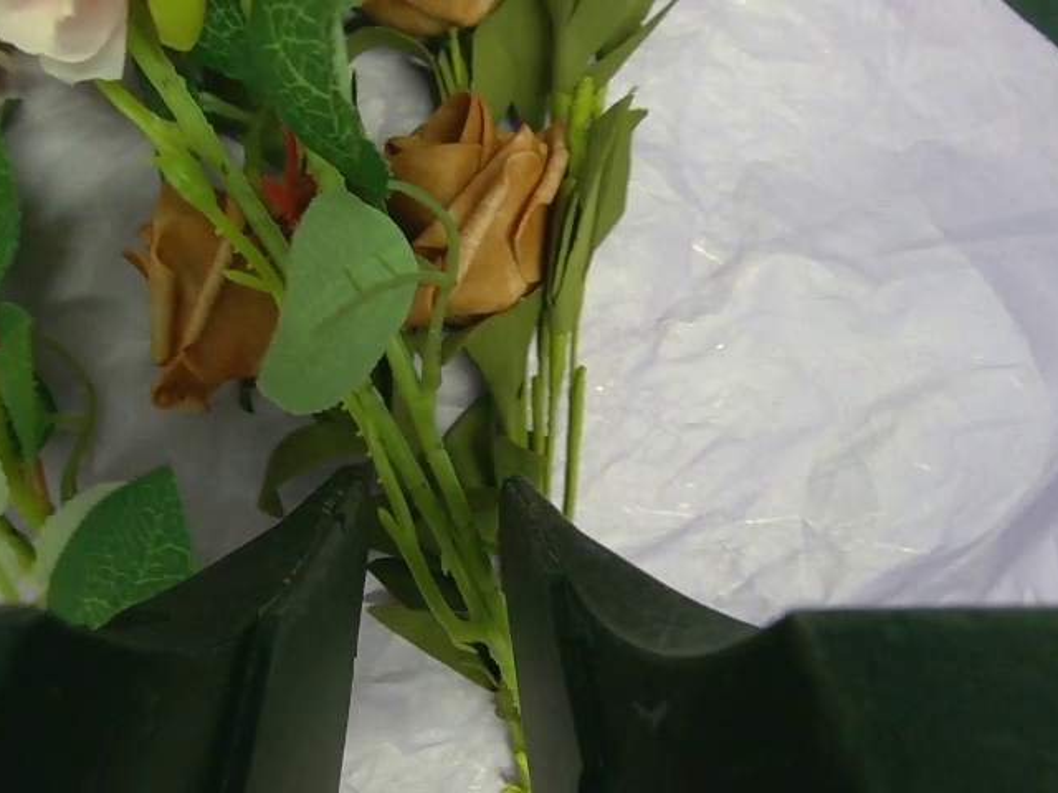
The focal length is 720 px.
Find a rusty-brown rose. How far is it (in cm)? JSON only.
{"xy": [214, 314], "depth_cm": 12.5}
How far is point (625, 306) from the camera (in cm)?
17.6
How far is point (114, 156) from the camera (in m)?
0.152
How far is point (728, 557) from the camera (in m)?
0.190
